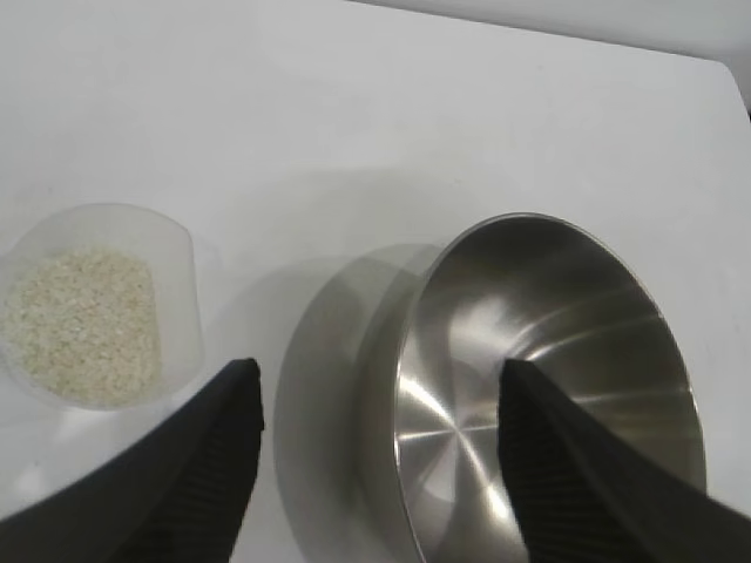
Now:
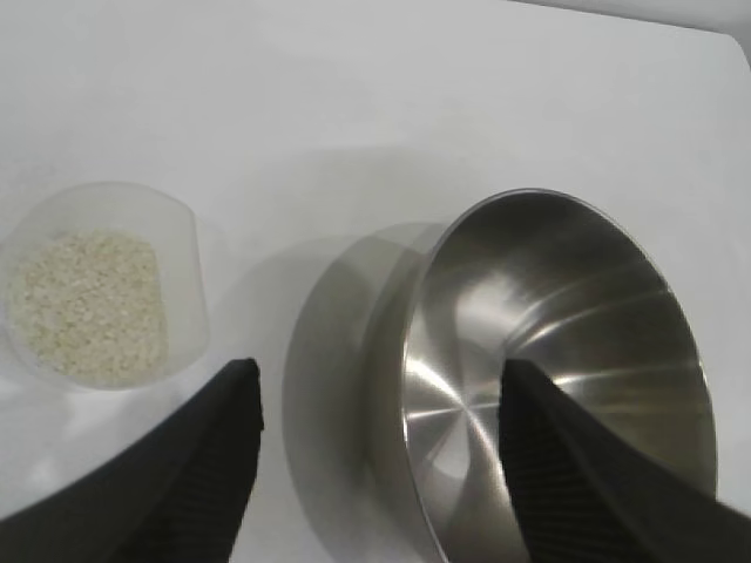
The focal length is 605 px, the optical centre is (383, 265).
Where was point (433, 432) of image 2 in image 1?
[425, 454]
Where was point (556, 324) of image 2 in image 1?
[549, 347]
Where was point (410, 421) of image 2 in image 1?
[401, 443]
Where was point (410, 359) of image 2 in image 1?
[403, 379]
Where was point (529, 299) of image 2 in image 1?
[522, 322]
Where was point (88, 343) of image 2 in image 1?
[82, 362]
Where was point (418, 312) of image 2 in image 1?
[412, 332]
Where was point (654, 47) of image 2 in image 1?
[648, 74]
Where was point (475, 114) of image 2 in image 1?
[471, 137]
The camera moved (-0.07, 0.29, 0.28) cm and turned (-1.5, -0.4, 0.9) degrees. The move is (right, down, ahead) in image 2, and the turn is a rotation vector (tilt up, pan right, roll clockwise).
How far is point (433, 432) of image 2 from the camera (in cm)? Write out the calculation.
Same point in image 1: (425, 454)
Lens distortion: small
Corrected for the turn = (425, 454) rotated by (1.5, 0.4, -0.9) degrees = (432, 436)
Disparity in y = 436 - 432 = 4 px, too small to triangulate
Depth: about 33.6 cm
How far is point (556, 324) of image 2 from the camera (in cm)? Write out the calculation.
Same point in image 1: (549, 347)
Lens distortion: small
Corrected for the turn = (549, 347) rotated by (1.5, 0.4, -0.9) degrees = (554, 328)
Disparity in y = 328 - 324 = 4 px, too small to triangulate
Depth: about 37.3 cm
